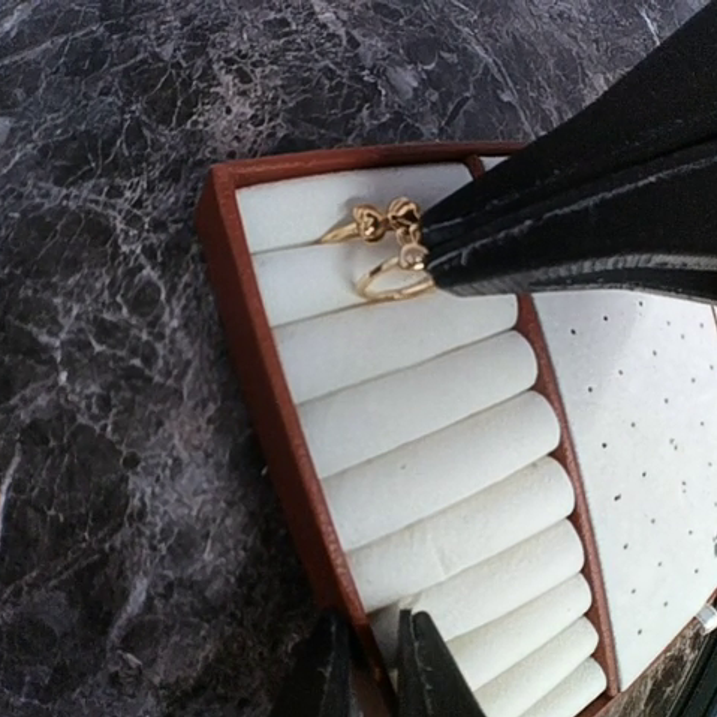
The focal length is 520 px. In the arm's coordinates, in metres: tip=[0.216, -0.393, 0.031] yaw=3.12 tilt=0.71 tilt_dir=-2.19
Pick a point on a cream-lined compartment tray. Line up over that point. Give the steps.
Cream-lined compartment tray: pixel (527, 470)
Going straight down, the gripper lands at: (342, 610)
Gap right in the image ≈ 0.033 m
Gap up in the image ≈ 0.032 m
Image right, in the arm's axes = (cos(yaw), sin(yaw)) = (cos(3.12), sin(3.12)) = (-1.000, 0.022)
Image up, in the arm's axes = (-sin(yaw), cos(yaw)) = (-0.022, -1.000)
Move = gap right · image right + gap up · image up = 0.033 · (-1.000, 0.022) + 0.032 · (-0.022, -1.000) = (-0.034, -0.031) m
New position = tip + move = (0.216, -0.393) + (-0.034, -0.031) = (0.182, -0.424) m
Length of the move = √((-0.034)² + (-0.031)²) = 0.046 m
Lined up before moving (within 0.02 m)? 0.046 ≥ 0.02, so no
